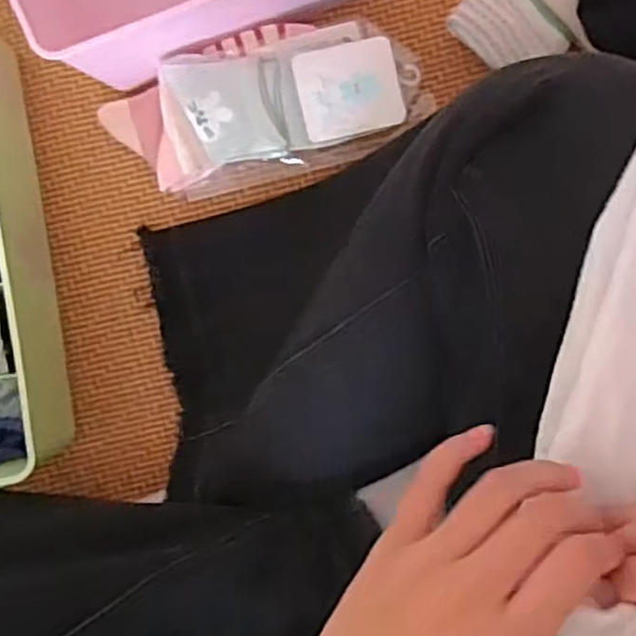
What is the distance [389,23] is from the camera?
1.702 feet

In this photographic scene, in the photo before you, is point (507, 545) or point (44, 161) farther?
point (44, 161)

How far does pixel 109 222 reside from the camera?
0.56 m

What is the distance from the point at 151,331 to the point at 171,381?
4.0 cm

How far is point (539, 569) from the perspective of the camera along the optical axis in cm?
24.3

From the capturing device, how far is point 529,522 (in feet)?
0.82

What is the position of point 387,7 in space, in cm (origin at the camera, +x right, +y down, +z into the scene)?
(5.2, -22.4, 51.8)

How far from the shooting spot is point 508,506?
25.6 cm

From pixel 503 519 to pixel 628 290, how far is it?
0.12 m

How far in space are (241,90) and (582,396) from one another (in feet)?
1.02

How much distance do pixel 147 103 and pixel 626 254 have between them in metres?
0.37

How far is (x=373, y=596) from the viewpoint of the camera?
0.27m

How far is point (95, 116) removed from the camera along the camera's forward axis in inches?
21.77

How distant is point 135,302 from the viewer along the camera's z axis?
0.56 metres

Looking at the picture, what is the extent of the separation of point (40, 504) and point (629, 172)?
42.9cm

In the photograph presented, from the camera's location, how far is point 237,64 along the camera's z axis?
48.9 centimetres

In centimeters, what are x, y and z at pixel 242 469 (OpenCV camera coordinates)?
(-4.4, 9.4, 47.3)

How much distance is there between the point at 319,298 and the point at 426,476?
0.18 metres

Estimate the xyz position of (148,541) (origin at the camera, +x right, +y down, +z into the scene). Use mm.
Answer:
(-115, 156, 537)
